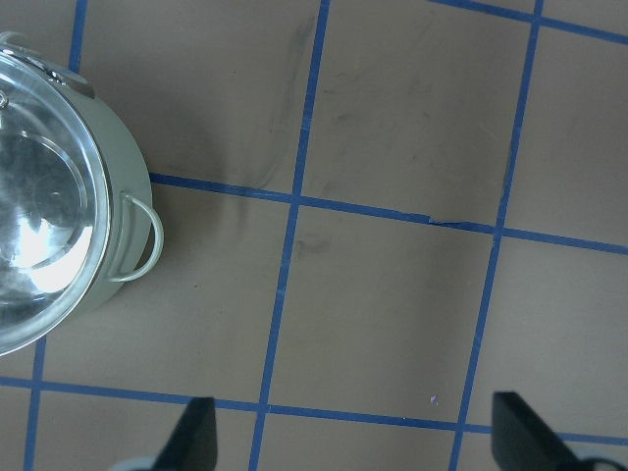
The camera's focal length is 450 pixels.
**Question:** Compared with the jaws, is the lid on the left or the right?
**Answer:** left

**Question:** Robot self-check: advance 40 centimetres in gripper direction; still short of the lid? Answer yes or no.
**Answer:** no

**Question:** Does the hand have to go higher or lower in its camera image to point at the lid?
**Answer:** up

